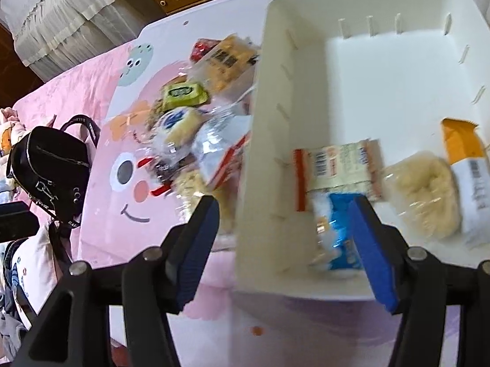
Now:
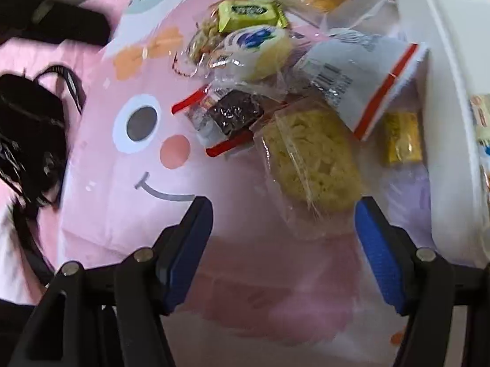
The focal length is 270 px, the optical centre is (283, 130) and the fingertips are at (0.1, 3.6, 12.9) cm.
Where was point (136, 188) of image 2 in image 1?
[121, 213]
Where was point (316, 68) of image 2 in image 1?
[195, 143]
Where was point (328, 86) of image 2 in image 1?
[198, 157]
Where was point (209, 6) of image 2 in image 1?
[163, 86]
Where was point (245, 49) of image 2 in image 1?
[164, 130]
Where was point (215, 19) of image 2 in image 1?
[161, 100]
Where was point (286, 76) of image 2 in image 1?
[187, 147]
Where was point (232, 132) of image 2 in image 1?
[164, 181]
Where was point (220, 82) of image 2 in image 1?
[153, 152]
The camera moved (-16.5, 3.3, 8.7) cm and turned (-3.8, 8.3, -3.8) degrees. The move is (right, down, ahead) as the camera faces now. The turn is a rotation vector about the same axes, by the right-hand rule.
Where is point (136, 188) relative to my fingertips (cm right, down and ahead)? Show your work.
In image 1: (121, 213)
Lens distortion: too large to triangulate
Depth ≈ 23.2 cm
Right of the camera ≈ -14.5 cm
Down from the camera ≈ 5.7 cm
From the fingertips = (right, down, depth) - fingertips = (-14.5, 5.7, 23.2) - (0.1, 3.6, 12.9) = (-14.6, 2.1, 10.3) cm
Is that point where the fingertips would close? no
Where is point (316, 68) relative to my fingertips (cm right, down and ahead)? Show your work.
In image 1: (195, 143)
Lens distortion: small
Without the rotation = (195, 143) rotated by (3.8, -8.3, 3.8) degrees = (149, 118)
Shift in x = 149 - 316 = -167 px
Pixels from centre = 149 - 283 = -134 px
Depth = (focal length * move right - pixels from centre * move ahead) / shift = (270 * (-16.5) - (-134) * 8.7) / (-167) = (-4455 - (-1165.8)) / (-167) = -3289.2 / (-167) = 19.7 cm
Right of the camera = (x - centre x) * depth / focal length = (316 - 283) * 19.7 / 270 = 2.4 cm
Down from the camera = (y - centre y) * depth / focal length = (68 - 130) * 19.7 / 270 = -4.5 cm
From the fingertips = (right, down, depth) - fingertips = (2.4, -4.5, 19.7) - (0.1, 3.6, 12.9) = (2.3, -8.1, 6.8) cm
Is that point where the fingertips would close? no
